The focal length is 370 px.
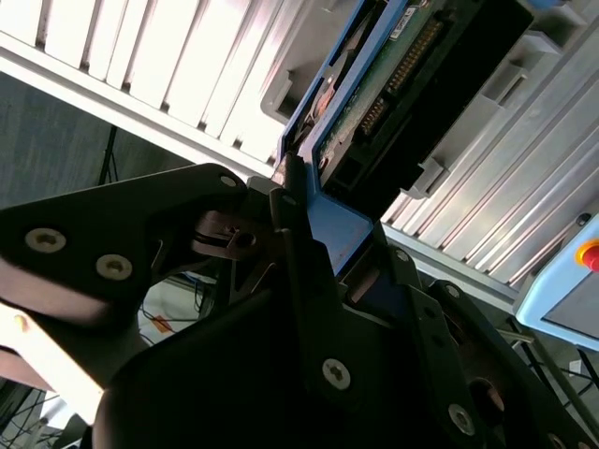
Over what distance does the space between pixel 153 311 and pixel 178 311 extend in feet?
0.335

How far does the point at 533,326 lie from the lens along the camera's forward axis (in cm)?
47.8

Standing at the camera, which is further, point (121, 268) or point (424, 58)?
point (424, 58)

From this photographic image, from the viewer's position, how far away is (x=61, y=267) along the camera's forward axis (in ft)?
0.210

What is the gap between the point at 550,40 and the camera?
0.988 ft

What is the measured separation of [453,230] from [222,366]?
435mm

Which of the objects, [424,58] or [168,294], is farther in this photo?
[168,294]

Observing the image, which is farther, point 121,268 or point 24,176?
point 24,176

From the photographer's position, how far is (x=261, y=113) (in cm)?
37.4

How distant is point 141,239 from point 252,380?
37 millimetres

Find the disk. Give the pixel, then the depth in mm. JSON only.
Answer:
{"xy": [393, 83], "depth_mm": 116}

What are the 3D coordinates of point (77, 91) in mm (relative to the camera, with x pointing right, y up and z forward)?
(-217, 129, 360)

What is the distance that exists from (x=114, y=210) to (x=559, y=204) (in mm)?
494

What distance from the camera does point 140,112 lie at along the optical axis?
372 millimetres

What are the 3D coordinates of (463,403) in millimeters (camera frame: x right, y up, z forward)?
(33, -36, 73)

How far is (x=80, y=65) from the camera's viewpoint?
348 millimetres

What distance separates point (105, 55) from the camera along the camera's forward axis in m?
0.343

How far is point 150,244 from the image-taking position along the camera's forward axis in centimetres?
8.8
